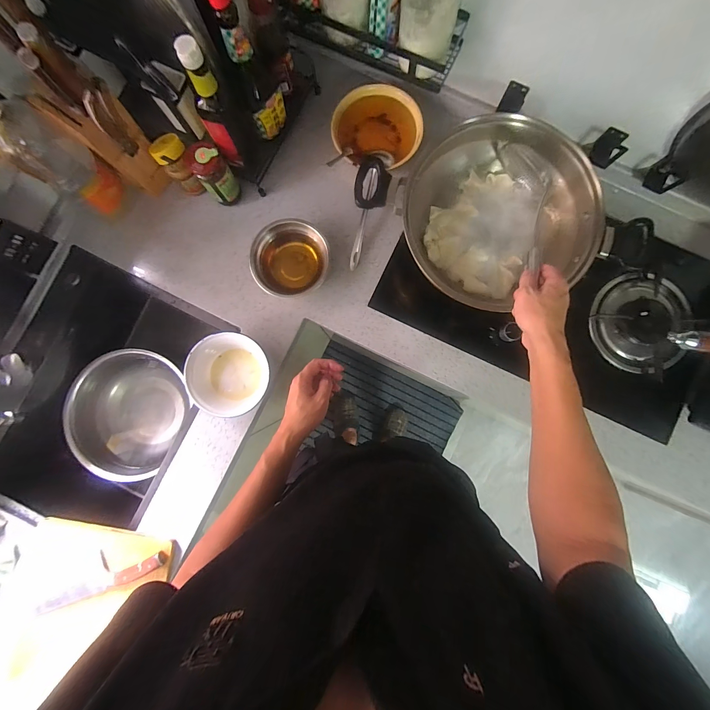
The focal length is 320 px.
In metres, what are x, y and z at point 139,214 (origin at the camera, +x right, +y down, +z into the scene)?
(-0.486, -0.319, 0.714)

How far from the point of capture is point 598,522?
1.100 feet

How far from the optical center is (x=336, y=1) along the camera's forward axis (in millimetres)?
547

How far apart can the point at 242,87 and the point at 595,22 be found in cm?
61.4

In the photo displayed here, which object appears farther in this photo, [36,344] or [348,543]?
[36,344]

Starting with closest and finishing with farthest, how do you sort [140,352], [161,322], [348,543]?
[348,543]
[140,352]
[161,322]

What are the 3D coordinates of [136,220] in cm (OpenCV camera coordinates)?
(-49.5, -30.5, 71.7)

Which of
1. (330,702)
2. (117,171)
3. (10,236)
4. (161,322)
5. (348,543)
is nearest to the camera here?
(330,702)

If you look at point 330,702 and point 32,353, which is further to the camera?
point 32,353

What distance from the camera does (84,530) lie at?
689 mm

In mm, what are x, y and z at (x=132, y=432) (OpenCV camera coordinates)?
(-631, 220, 896)

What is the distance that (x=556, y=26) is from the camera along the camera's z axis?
0.546m

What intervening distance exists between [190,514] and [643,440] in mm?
1010

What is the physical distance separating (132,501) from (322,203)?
3.222 ft

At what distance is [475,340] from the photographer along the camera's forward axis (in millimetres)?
814

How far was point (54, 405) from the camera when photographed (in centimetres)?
78.9

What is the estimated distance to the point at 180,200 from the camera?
719mm

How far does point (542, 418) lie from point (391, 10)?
702 mm

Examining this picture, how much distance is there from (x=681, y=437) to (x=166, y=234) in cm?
121.6

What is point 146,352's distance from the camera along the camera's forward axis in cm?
78.8

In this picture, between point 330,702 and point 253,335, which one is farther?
point 253,335

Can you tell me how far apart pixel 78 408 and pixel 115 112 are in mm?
700

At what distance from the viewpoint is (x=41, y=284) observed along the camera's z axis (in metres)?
0.674
